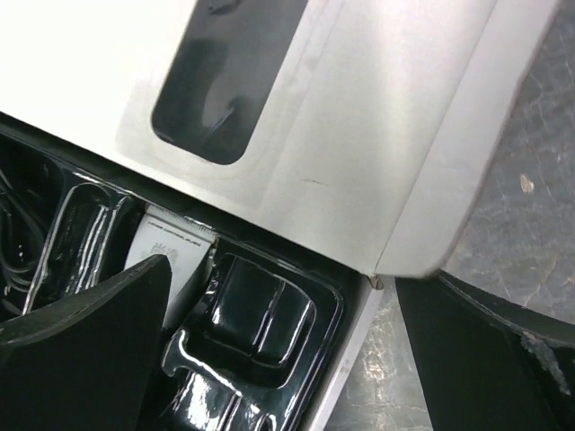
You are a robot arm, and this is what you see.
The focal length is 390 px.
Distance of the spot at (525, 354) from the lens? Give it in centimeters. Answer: Approx. 7.0cm
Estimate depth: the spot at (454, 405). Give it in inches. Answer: Approx. 3.9in
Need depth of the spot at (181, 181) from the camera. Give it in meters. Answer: Approx. 0.168m
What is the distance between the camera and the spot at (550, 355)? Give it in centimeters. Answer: Approx. 6.3cm
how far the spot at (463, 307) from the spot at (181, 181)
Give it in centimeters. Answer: Approx. 12.1cm
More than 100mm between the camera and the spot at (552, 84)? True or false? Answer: True
